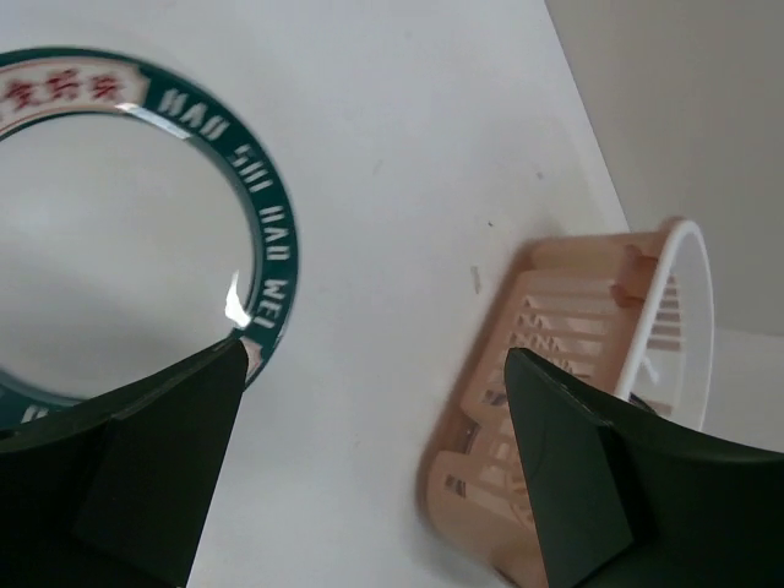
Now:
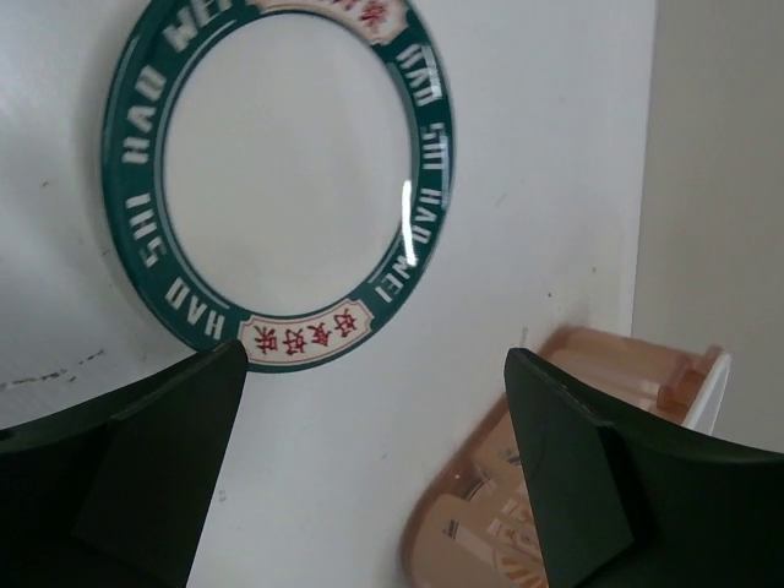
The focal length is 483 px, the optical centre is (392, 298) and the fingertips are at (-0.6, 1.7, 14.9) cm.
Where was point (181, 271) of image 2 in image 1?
[31, 400]
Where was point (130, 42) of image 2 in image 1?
out of view
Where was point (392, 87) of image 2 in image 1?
[174, 136]
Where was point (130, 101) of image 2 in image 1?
out of view
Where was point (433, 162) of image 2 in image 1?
[258, 182]
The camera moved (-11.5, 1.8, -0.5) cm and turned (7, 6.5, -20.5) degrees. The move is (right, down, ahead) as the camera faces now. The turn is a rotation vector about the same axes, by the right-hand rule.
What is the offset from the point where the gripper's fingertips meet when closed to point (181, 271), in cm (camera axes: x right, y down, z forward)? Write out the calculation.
Match in image 1: (31, 400)
Lens distortion: small
Corrected for the turn = (31, 400) rotated by (-7, -6.5, 20.5) degrees = (-96, 314)
Parallax in x = -96 - 181 = -277 px
Pixels from centre = -96 - 392 = -488 px
Depth = (focal length * move right - pixels from centre * move ahead) / parallax = (483 * (-11.5) - (-488) * (-0.5)) / (-277) = (-5554.5 - 244) / (-277) = -5798.5 / (-277) = 20.9 cm
Right of the camera = (x - centre x) * depth / focal length = (181 - 392) * 20.9 / 483 = -9.1 cm
Down from the camera = (y - centre y) * depth / focal length = (271 - 298) * 20.9 / 483 = -1.2 cm
Offset = (right, down, depth) - fingertips = (-9.1, -1.2, 20.9) - (-0.6, 1.7, 14.9) = (-8.5, -2.9, 6.0) cm
Between the fingers? no
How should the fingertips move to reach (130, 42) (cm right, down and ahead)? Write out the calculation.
Match in image 1: out of view, so can't triangulate
Depth ≈ 16.1 cm
Right of the camera ≈ -8.9 cm
Down from the camera ≈ -8.7 cm
Offset = (right, down, depth) - fingertips = (-8.9, -8.7, 16.1) - (-0.6, 1.7, 14.9) = (-8.3, -10.4, 1.2) cm
Between the fingers? no
